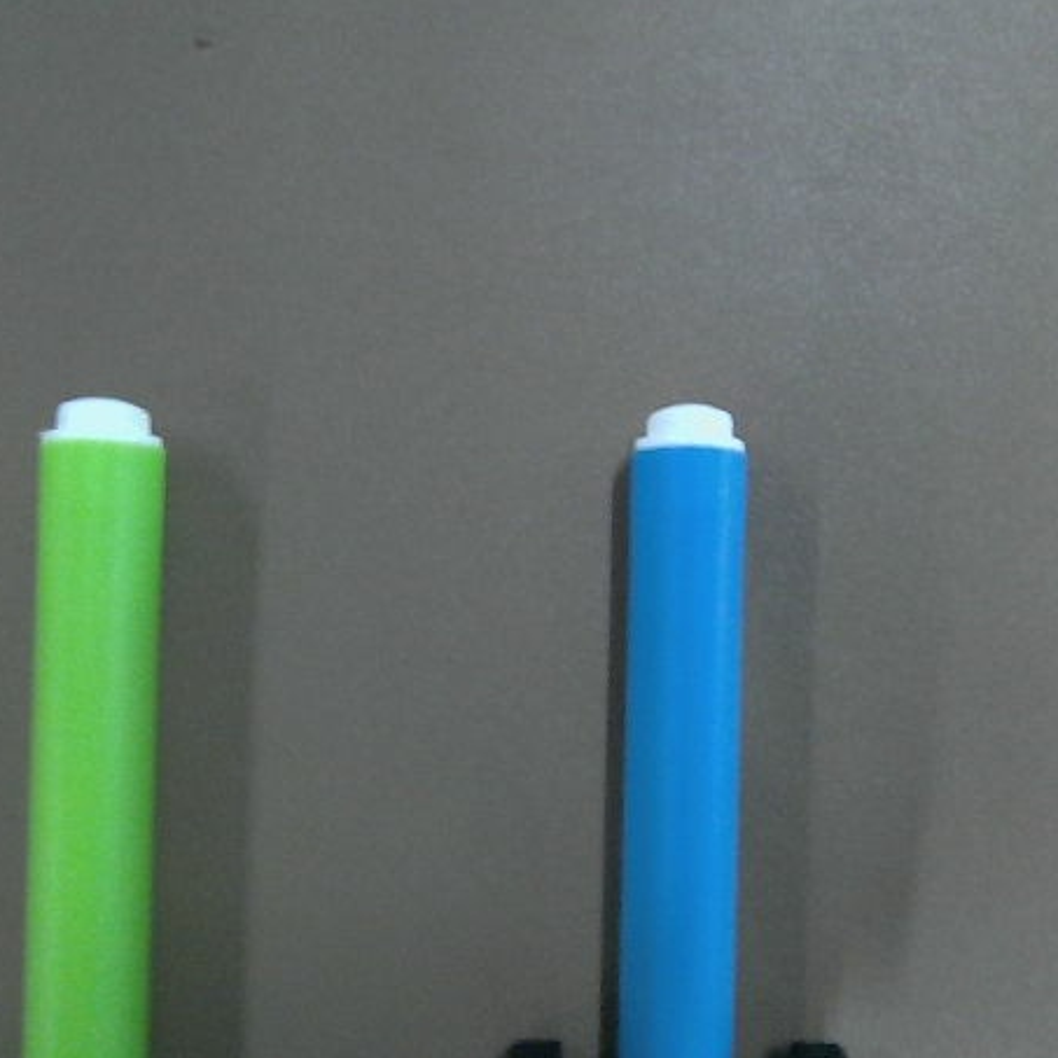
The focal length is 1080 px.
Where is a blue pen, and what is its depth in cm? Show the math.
Pixel: (687, 500)
Edges: (626, 740), (739, 743)
Size in the image = sqrt((739 - 626)**2 + (743 - 740)**2) = 113 px
True size ~ 1.5 cm
Depth = focal length * true size / size in the image = 1080 * 1.5 / 113 = 14.3 cm
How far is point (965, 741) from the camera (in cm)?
15.7
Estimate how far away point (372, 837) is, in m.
0.153
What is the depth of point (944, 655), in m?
0.157
